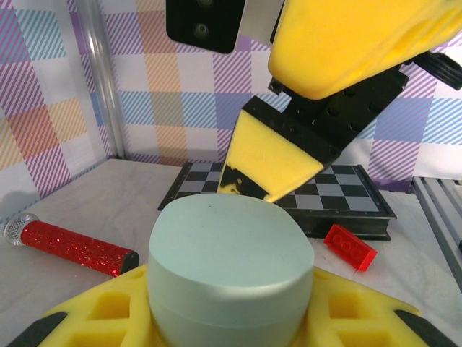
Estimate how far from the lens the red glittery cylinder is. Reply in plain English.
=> Looking through the camera, the red glittery cylinder is about 36.2 centimetres away.
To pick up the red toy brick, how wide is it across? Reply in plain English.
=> The real width of the red toy brick is roughly 3.6 centimetres.
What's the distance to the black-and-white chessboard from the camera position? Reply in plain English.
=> The black-and-white chessboard lies at roughly 45.8 centimetres from the camera.
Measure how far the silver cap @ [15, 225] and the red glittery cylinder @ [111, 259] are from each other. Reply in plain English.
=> The Euclidean distance from the silver cap @ [15, 225] to the red glittery cylinder @ [111, 259] measures 18.2 centimetres.
